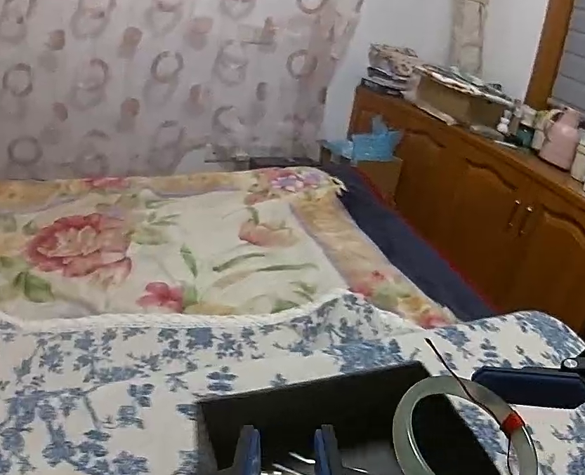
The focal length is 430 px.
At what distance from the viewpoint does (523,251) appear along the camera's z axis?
4.482ft

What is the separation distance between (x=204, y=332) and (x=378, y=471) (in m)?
0.503

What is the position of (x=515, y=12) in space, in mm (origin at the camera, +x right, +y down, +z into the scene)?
(1037, -1148, 1681)

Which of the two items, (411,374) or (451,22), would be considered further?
(451,22)

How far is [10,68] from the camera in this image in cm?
142.6

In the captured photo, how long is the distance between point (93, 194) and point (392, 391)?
109.7cm

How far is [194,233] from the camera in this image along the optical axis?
3.319 ft

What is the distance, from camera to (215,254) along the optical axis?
0.941m

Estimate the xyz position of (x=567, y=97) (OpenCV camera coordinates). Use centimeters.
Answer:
(120.0, -69.3, 158.1)

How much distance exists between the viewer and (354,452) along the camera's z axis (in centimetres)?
22.6

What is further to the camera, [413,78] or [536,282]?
[413,78]

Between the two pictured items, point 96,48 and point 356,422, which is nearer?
point 356,422

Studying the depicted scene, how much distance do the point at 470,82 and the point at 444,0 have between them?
0.763m

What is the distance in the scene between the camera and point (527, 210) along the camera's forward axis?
134.4 cm

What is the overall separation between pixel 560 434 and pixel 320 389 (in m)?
0.215

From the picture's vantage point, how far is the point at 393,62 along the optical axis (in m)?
2.021

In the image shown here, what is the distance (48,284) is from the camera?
0.747 m

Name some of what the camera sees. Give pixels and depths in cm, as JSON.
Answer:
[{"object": "wooden cabinet", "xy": [514, 205], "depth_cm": 139.4}, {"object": "floral blanket", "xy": [149, 248], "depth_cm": 92.1}]
